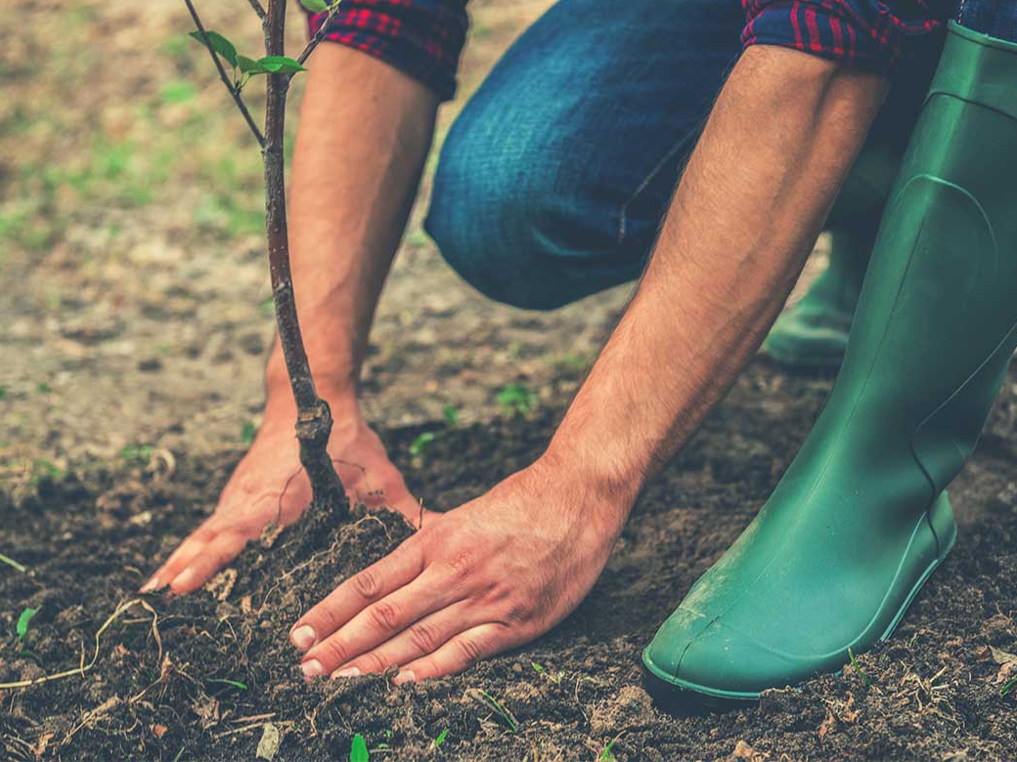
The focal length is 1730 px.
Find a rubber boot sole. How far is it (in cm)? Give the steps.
Location: (726, 698)
Opposite edges: (663, 708), (956, 534)
Size in pixels = √((956 − 663)² + (708 − 534)²) = 341 px
Actual size ≈ 15.8 cm
Distance from the camera = focal length × actual size ÷ size in pixels = 1730 × 15.8 ÷ 341 = 80.2 cm
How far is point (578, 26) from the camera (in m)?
1.067
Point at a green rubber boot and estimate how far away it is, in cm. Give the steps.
Location: (843, 273)
Opposite edges: (799, 366), (886, 148)
Size in pixels = √((886 − 799)² + (366 − 148)²) = 235 px
Actual size ≈ 16.1 cm
Distance from the camera = focal length × actual size ÷ size in pixels = 1730 × 16.1 ÷ 235 = 118.5 cm
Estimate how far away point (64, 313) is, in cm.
142.6
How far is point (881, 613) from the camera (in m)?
0.829
